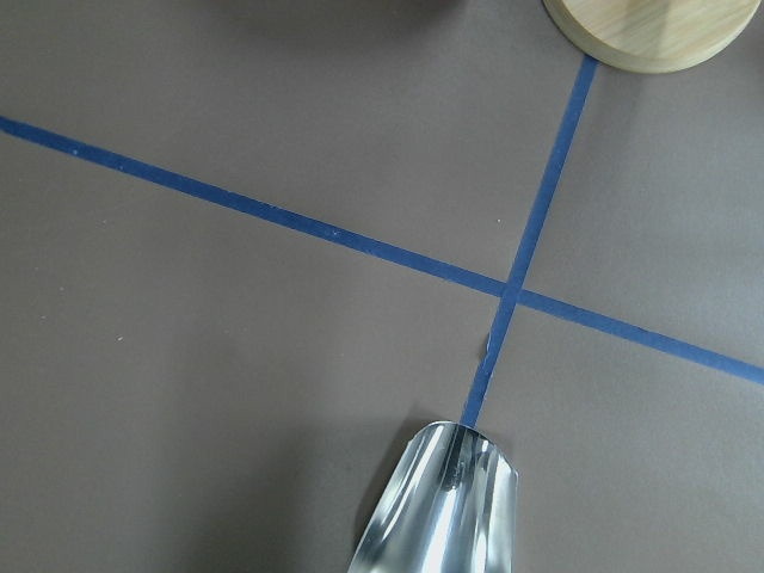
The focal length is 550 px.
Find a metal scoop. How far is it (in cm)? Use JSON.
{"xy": [444, 513], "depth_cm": 33.0}
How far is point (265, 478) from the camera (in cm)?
34.8
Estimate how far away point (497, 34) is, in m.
0.349
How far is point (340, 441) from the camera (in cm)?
34.9
